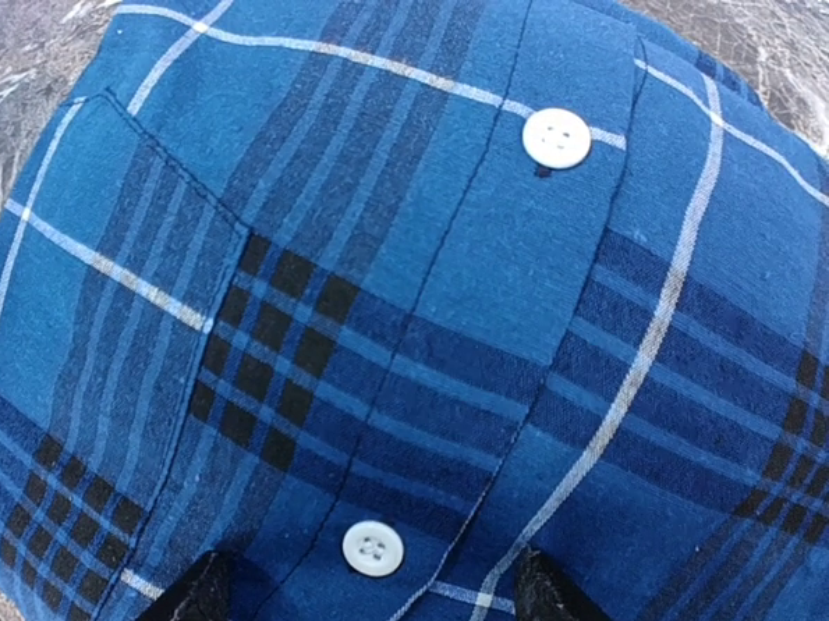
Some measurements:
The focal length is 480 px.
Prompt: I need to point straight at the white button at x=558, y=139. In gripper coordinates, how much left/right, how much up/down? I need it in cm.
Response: 3.7 cm right, then 8.6 cm up

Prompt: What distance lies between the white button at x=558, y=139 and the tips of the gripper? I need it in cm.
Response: 9.9 cm

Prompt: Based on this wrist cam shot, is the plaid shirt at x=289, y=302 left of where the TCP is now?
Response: yes

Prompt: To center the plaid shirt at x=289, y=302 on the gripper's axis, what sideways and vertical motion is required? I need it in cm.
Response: 1.6 cm left, then 5.4 cm up

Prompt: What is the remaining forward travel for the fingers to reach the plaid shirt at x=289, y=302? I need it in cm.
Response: 2.2 cm

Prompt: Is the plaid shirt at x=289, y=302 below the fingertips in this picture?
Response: no

